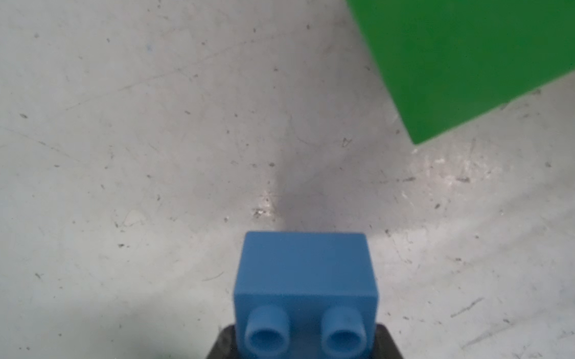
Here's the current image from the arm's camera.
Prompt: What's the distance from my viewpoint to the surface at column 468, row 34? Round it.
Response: approx. 6 cm

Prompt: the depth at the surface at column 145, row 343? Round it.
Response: approx. 16 cm

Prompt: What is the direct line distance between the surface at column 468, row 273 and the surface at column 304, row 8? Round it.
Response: approx. 10 cm

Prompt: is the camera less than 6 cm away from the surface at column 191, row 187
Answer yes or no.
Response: no

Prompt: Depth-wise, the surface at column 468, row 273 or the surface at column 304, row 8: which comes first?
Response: the surface at column 304, row 8

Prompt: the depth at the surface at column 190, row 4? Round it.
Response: approx. 9 cm

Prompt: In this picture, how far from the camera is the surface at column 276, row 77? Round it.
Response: approx. 10 cm

